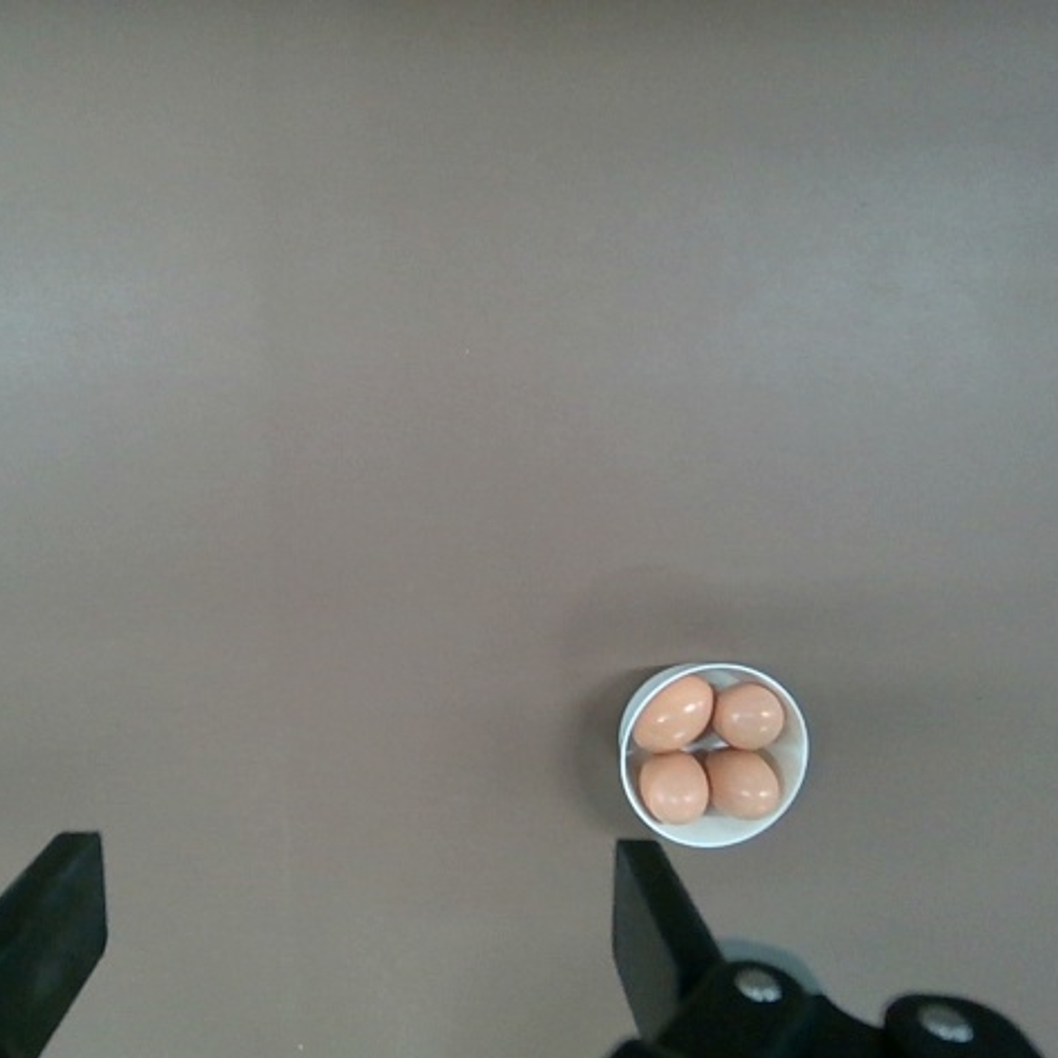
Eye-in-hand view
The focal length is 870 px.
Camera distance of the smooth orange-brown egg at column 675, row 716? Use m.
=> 0.537 meters
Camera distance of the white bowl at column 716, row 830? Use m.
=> 0.543 meters
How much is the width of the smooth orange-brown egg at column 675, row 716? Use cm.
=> 3.6 centimeters
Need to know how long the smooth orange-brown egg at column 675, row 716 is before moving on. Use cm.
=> 5.8 centimeters
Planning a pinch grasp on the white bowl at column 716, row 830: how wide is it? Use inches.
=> 4.6 inches
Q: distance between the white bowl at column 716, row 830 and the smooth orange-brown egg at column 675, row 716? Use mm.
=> 79 millimeters
